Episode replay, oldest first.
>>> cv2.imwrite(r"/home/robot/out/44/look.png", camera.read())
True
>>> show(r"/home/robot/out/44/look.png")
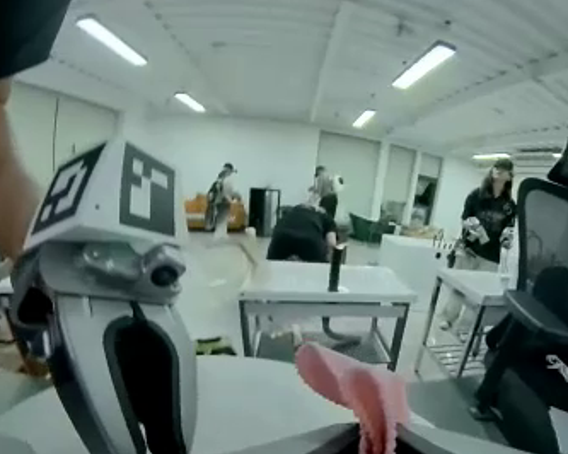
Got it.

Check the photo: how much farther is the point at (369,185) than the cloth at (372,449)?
~527.0 centimetres
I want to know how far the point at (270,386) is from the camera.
~24.4 centimetres
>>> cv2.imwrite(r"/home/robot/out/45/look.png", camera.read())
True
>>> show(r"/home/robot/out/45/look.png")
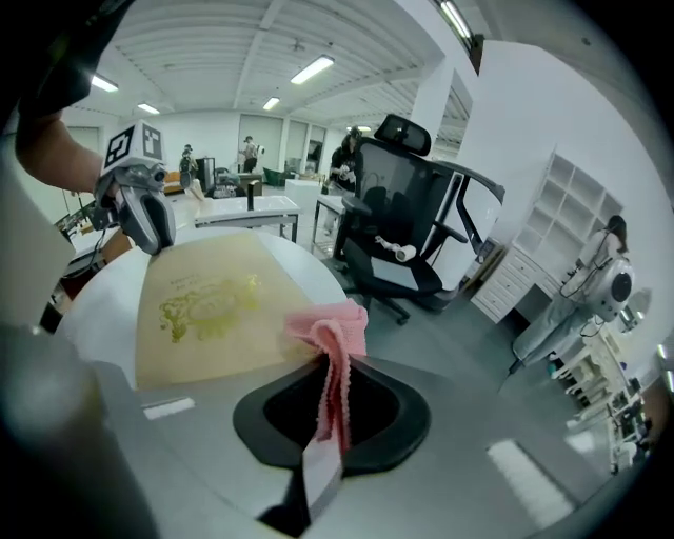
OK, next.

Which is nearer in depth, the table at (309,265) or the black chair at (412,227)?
the table
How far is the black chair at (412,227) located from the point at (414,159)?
~45.9 centimetres
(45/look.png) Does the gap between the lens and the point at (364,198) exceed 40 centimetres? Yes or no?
yes
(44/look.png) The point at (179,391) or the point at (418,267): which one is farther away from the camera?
the point at (418,267)
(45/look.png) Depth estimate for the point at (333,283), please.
~24.7 centimetres
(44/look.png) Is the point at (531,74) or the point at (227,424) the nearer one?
the point at (227,424)
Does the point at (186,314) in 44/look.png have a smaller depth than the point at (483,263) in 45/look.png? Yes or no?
no
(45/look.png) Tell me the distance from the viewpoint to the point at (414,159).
~82.5 centimetres
